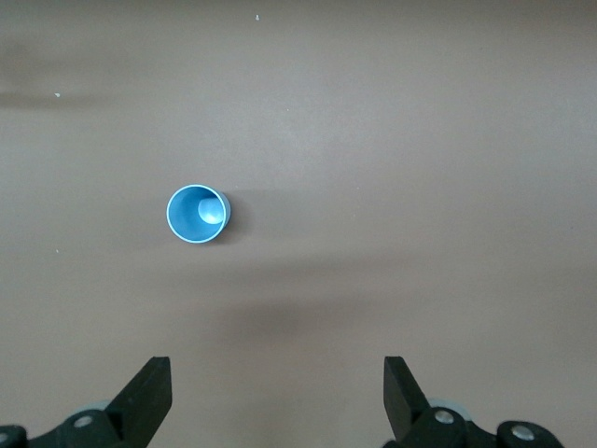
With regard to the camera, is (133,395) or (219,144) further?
(219,144)

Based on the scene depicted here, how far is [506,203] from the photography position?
598 millimetres

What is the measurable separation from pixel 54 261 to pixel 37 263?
1.10 inches

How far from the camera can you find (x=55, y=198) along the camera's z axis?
0.576m

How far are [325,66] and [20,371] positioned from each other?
72.3cm

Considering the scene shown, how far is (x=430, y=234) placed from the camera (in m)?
0.604

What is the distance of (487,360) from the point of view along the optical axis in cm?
64.1

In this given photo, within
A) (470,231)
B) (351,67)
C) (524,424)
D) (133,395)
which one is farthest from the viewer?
(470,231)

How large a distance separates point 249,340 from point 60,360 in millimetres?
329

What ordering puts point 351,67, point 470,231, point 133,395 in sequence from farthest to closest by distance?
point 470,231 → point 351,67 → point 133,395

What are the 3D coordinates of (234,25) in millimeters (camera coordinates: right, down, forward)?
(-102, -308, 546)

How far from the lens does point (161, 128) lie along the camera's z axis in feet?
1.851

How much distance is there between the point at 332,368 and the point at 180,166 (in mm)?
428

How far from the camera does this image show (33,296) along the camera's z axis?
60.0 centimetres

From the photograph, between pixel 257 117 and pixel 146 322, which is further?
pixel 146 322

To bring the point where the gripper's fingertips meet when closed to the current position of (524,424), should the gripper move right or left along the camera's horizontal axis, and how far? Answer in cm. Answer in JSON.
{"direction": "right", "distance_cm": 7.2}

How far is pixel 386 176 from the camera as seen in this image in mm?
586

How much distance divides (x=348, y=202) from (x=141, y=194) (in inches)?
13.18

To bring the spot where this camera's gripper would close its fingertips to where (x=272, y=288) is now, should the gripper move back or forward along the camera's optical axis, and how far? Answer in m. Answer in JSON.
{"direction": "forward", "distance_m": 0.446}

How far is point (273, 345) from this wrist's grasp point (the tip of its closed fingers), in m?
0.485

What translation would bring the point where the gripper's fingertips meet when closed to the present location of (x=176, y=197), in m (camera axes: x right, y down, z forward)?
(-0.167, -0.106, 0.348)

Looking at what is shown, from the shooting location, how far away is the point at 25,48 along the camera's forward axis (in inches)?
21.27

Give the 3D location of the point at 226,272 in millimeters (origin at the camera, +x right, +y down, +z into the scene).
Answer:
(-126, 73, 604)

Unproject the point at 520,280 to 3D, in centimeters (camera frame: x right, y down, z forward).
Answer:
(37.8, 9.1, 62.0)

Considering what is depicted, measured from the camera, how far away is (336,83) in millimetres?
562

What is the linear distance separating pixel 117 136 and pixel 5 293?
1.072 ft

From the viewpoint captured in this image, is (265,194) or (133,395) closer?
(133,395)
